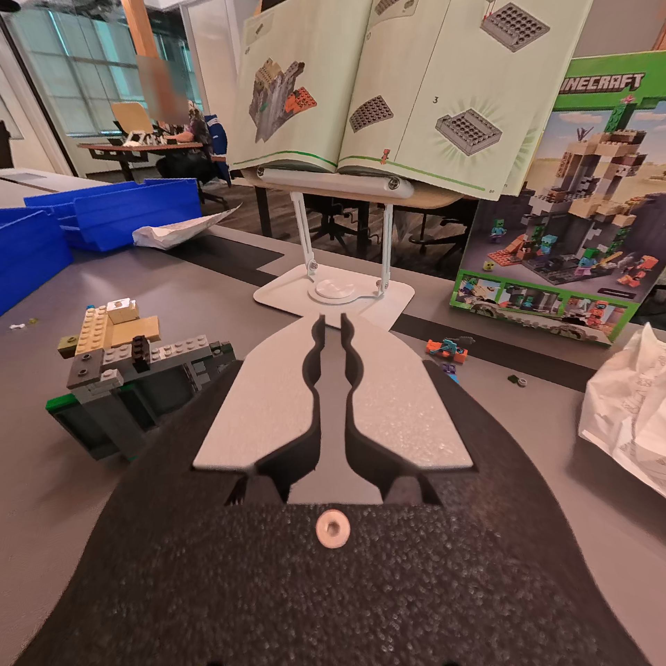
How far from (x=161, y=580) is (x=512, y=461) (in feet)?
0.236

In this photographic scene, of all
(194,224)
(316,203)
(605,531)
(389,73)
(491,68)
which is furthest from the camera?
(316,203)

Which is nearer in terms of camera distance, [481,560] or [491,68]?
[481,560]

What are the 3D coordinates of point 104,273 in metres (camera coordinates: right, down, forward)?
(-0.428, -0.112, 0.524)

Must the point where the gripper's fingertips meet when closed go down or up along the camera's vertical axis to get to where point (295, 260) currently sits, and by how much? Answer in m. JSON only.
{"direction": "up", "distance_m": 0.140}

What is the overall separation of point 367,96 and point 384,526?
1.155 feet

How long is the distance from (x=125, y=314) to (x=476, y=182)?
0.329 metres

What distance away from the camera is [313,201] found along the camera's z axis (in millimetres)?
2218

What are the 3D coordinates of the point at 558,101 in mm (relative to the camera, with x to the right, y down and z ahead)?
(218, -224, 270)

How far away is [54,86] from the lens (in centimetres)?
478.2

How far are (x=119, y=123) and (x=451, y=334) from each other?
3773 millimetres

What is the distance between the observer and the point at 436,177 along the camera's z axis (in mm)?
263

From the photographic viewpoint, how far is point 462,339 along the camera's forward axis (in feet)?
1.044

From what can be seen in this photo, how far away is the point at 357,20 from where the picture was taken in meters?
0.286

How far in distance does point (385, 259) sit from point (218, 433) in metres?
0.354

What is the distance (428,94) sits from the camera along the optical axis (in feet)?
0.835

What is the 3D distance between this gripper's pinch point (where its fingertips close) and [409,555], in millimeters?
108

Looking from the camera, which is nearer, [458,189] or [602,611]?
[602,611]

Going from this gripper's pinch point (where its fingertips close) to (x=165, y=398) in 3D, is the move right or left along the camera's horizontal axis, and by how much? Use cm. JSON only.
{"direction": "left", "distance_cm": 14.0}

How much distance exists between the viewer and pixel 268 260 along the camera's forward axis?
56.5 cm

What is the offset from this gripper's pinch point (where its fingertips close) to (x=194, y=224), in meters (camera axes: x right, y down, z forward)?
(-0.270, -0.201, 0.399)

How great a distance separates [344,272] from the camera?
51.1cm

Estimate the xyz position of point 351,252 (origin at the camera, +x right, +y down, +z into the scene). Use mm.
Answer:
(162, -717, 2484)

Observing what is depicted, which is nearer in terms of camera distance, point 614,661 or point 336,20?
point 614,661

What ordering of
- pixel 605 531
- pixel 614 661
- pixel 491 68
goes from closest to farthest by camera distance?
pixel 614 661
pixel 605 531
pixel 491 68

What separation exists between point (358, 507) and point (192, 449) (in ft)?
0.136

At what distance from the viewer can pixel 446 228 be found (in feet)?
9.894
